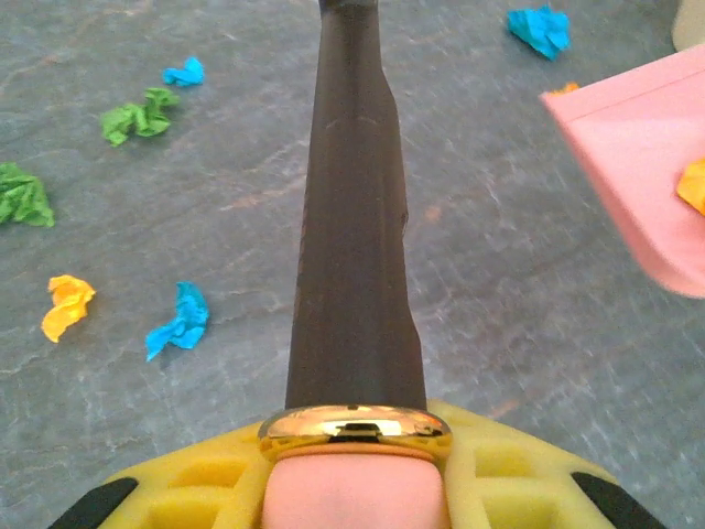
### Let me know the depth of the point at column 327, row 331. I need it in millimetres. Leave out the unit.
70

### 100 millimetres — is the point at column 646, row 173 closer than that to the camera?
Nope.

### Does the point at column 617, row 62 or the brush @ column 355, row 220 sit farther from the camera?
point at column 617, row 62

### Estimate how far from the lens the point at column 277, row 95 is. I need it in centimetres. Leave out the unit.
43.2

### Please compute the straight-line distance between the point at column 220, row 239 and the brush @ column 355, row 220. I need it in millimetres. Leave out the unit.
308

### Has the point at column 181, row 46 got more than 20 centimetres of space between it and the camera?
Yep.

